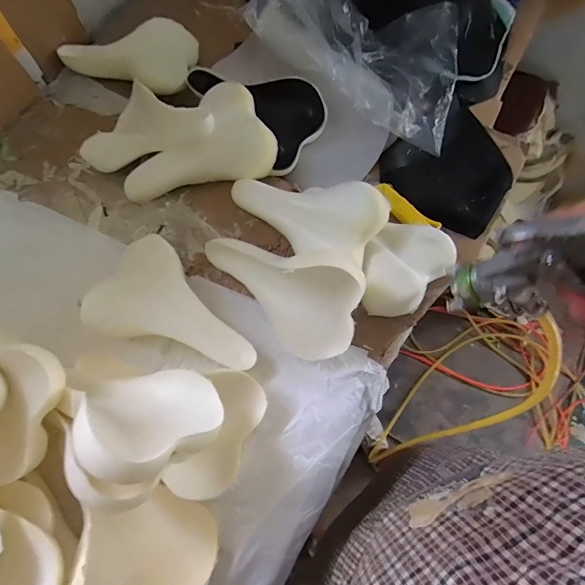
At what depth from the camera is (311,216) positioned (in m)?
0.562

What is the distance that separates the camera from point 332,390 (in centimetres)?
56.2

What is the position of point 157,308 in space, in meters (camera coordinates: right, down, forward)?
(-0.194, 0.023, 0.558)

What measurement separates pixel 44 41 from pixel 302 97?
19.14 inches

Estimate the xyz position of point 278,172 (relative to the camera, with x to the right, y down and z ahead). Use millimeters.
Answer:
(-23, -203, 654)

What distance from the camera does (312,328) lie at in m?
0.543

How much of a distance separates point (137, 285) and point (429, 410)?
1.045 m

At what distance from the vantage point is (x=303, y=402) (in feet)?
1.819

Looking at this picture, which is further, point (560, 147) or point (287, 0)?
point (560, 147)

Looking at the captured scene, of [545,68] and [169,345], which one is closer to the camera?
[169,345]

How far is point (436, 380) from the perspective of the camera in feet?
4.237

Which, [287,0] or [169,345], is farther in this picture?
[287,0]

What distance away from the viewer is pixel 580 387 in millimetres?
1333

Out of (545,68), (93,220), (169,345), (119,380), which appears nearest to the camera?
(119,380)

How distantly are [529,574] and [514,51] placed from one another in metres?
0.939

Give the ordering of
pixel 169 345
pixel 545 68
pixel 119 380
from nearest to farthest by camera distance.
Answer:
pixel 119 380
pixel 169 345
pixel 545 68

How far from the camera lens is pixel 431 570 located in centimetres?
22.6

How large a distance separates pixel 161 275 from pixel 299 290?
210 millimetres

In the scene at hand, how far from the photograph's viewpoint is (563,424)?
1.260 m

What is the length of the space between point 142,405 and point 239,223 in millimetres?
324

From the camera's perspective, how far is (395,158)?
0.678 meters

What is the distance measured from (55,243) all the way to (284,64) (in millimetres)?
494

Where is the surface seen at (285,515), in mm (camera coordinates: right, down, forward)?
(-10, 300, 522)
